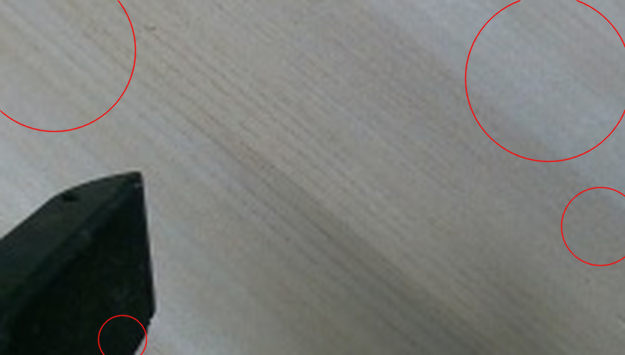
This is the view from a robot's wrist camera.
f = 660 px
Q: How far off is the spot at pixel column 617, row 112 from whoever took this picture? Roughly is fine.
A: 133 millimeters
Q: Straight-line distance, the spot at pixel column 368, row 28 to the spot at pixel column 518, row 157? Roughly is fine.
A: 42 millimeters
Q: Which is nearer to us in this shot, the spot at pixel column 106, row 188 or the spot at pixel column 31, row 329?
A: The spot at pixel column 31, row 329
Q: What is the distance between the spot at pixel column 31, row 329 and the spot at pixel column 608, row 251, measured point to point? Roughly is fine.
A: 108 millimeters
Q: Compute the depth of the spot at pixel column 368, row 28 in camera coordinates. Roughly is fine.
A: 141 millimeters
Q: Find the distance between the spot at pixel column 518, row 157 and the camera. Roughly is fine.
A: 134 millimeters
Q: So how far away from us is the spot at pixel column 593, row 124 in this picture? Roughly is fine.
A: 133 millimeters
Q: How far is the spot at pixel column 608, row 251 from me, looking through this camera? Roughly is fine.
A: 129 millimeters
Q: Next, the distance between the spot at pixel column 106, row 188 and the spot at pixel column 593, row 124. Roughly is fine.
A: 98 millimeters
